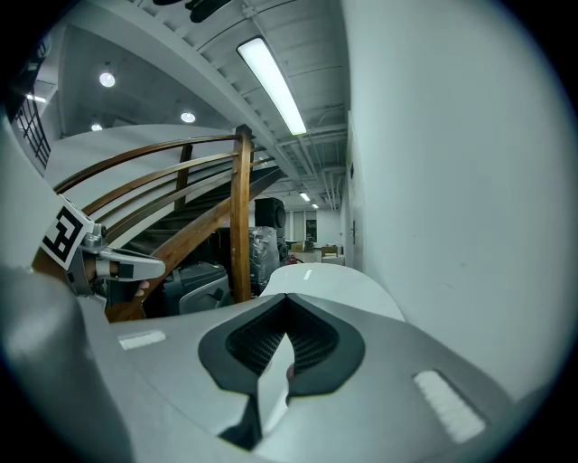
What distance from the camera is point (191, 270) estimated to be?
946 millimetres

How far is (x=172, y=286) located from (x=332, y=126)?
7.211 ft

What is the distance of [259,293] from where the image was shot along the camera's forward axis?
1.814 m

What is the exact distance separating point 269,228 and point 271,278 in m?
1.354

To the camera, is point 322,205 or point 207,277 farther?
point 322,205

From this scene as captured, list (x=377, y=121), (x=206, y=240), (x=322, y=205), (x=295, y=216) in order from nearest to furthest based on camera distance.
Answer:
(x=377, y=121), (x=206, y=240), (x=322, y=205), (x=295, y=216)

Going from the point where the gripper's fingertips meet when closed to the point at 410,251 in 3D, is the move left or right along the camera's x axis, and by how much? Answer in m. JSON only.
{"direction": "right", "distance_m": 0.382}

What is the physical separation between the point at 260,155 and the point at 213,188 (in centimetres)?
118.8

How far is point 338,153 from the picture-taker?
6.870ft

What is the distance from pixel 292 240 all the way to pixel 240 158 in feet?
11.221

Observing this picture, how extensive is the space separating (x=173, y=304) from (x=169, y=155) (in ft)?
7.777

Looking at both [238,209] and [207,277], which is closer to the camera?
[207,277]

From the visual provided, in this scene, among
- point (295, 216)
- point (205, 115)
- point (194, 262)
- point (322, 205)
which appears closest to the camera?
point (194, 262)

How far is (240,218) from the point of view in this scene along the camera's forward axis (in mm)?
1361

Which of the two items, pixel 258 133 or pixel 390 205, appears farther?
pixel 258 133

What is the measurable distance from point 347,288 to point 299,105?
1.924 m

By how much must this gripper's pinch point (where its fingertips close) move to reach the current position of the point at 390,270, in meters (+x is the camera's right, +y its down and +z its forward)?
(0.437, 0.120, 0.370)

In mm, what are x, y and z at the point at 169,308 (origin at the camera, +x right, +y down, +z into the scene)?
(-834, 567, 712)

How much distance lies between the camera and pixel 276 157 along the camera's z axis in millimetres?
2243

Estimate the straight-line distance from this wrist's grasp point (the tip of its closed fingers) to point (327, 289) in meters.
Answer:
0.550

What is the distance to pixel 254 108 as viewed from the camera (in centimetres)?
135.4

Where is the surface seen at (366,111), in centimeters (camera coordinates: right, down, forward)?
(45.7, -67.6, 57.9)

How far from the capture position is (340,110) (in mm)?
1335

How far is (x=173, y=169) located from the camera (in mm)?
734

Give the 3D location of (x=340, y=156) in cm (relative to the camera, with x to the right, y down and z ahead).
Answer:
(98.4, -131.2, 223.0)

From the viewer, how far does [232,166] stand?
140.5 centimetres

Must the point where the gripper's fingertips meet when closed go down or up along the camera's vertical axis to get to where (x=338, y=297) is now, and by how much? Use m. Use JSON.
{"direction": "down", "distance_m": 0.221}
